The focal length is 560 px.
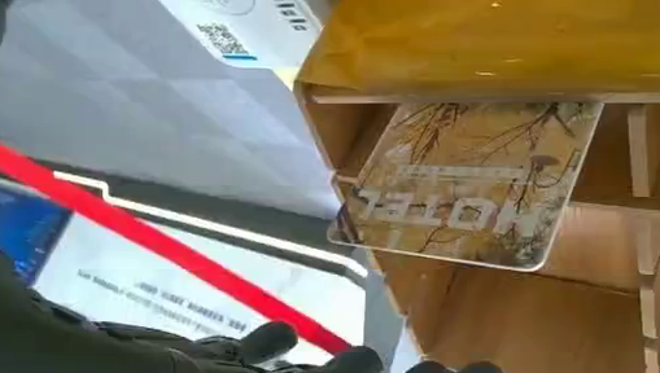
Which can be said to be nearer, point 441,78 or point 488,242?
point 488,242

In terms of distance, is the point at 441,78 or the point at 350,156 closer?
the point at 441,78

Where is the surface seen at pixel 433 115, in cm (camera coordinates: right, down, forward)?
(2.7, -1.8, 14.5)

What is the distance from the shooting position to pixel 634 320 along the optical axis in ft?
0.675

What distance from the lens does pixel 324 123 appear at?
18.8cm

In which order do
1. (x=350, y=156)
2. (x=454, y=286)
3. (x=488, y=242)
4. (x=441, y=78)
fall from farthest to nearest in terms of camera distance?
1. (x=454, y=286)
2. (x=350, y=156)
3. (x=441, y=78)
4. (x=488, y=242)

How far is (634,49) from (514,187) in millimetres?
38

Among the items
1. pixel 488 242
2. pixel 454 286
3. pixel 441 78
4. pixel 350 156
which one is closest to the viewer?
pixel 488 242

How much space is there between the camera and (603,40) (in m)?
0.122

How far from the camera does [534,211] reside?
0.110 meters

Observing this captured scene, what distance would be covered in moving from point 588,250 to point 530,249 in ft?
0.410

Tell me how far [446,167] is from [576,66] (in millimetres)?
36

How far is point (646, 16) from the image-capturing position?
4.67 inches

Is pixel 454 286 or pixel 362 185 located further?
pixel 454 286

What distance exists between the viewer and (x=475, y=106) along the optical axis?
0.458 feet

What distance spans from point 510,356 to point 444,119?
0.422 feet

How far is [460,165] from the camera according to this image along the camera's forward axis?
128 mm

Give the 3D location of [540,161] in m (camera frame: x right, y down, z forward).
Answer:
(0.045, -0.005, 0.118)

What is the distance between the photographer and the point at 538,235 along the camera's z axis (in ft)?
0.346

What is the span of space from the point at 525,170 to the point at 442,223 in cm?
2.1

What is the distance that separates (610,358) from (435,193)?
0.424 ft

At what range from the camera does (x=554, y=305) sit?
0.226 metres

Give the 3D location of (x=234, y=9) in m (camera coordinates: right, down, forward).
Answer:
(-0.037, -0.069, 0.228)
